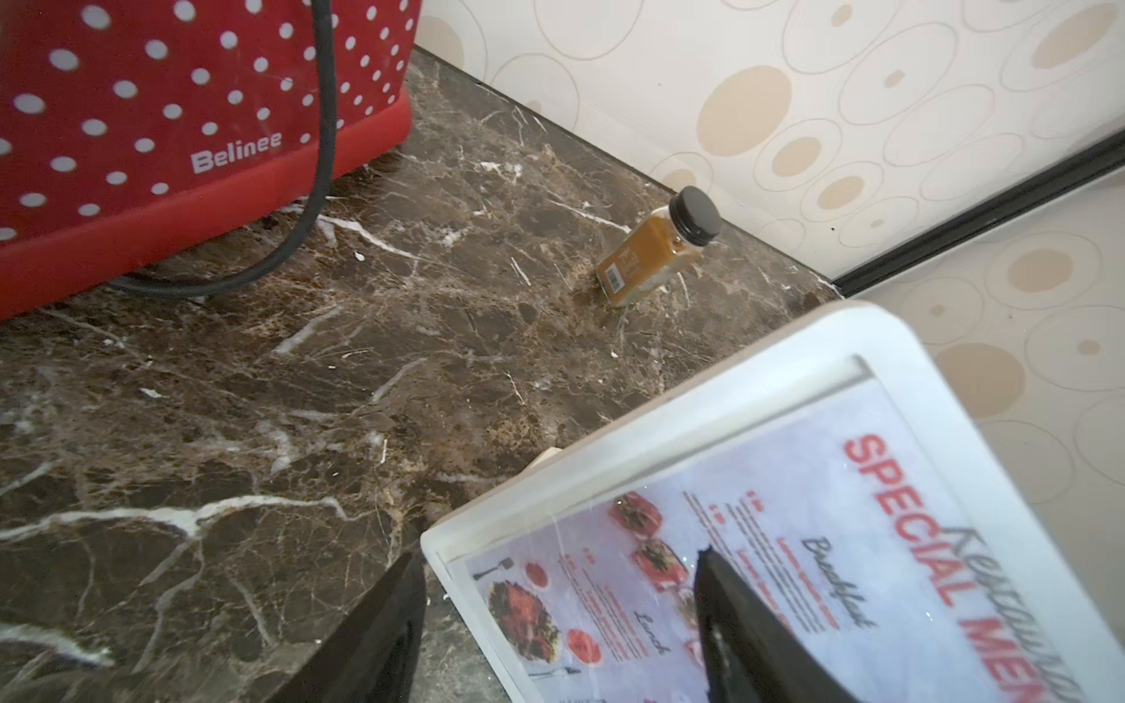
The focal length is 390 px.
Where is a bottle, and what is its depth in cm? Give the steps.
Pixel: (665, 242)
Edge pixels: (603, 289), (714, 205)
Size in pixels = sqrt((714 - 603)^2 + (289 - 205)^2) = 139 px
Actual size: about 10.9 cm
Depth = focal length * actual size / size in pixels = 390 * 10.9 / 139 = 30.6 cm
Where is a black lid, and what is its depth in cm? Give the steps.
Pixel: (697, 221)
Edge pixels: (677, 193), (712, 238)
Size in pixels = sqrt((712 - 677)^2 + (238 - 193)^2) = 57 px
Actual size: about 4.0 cm
Depth = focal length * actual size / size in pixels = 390 * 4.0 / 57 = 27.4 cm
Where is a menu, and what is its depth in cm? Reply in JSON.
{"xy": [822, 501], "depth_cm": 10.0}
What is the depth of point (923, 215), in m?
0.62
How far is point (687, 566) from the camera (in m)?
0.12
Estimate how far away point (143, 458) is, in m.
0.17
